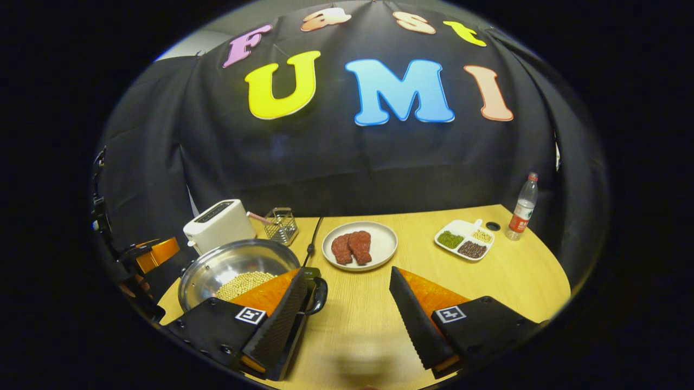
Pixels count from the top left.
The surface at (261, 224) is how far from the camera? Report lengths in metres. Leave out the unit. 0.620
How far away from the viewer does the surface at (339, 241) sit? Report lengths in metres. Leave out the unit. 0.465
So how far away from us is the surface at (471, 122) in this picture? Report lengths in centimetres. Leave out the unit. 46.5
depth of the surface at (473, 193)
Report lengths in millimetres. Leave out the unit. 568
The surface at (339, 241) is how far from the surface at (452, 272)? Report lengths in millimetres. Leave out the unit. 312
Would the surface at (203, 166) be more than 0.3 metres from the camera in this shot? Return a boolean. True
